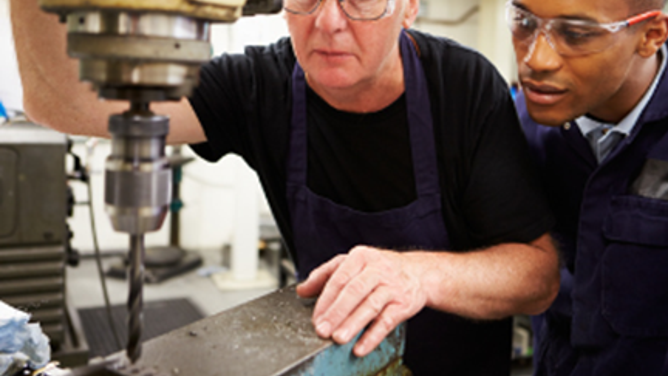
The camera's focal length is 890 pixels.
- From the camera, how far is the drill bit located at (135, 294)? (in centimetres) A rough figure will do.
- 69 centimetres
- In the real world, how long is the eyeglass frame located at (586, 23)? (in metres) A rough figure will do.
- 0.18 metres
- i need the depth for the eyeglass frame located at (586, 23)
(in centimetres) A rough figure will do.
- 101 centimetres
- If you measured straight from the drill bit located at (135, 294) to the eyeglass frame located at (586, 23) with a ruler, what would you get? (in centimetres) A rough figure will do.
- 59 centimetres
